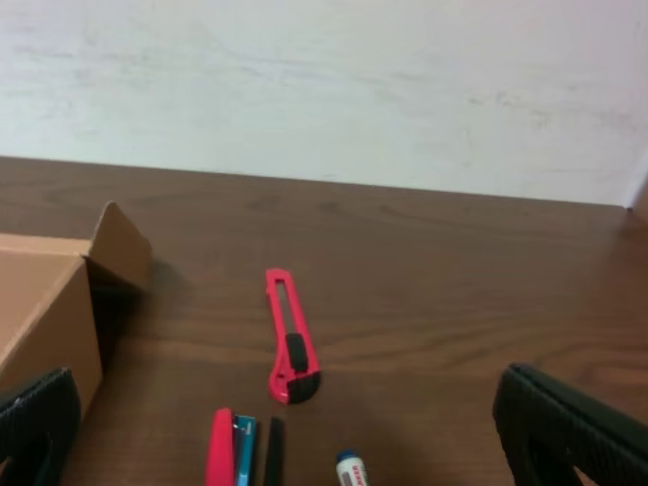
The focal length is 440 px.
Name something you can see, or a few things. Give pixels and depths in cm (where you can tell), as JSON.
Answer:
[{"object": "blue-capped marker", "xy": [351, 471]}, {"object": "red utility knife", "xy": [290, 336], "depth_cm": 33.3}, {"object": "red stapler", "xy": [231, 452], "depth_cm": 23.5}]

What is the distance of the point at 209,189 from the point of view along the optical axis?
554 mm

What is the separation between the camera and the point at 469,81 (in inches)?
22.75

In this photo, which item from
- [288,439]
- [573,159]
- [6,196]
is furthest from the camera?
[573,159]

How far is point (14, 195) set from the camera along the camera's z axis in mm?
472

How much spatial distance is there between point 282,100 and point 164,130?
0.527 feet

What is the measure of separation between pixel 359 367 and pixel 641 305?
12.74 inches

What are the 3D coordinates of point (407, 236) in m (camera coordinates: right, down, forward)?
(0.095, -0.007, 0.522)

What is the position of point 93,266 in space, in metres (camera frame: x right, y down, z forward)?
(-0.143, 0.015, 0.260)

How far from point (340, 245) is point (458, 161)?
255 millimetres

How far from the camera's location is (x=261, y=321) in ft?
1.179

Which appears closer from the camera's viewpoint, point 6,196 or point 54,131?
point 6,196

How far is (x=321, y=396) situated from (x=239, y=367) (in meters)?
0.062

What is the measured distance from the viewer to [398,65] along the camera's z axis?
55.7 centimetres

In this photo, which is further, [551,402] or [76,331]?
[76,331]

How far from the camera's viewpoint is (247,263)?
0.428m

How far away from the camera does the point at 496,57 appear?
0.566 m

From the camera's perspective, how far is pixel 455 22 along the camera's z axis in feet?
1.768
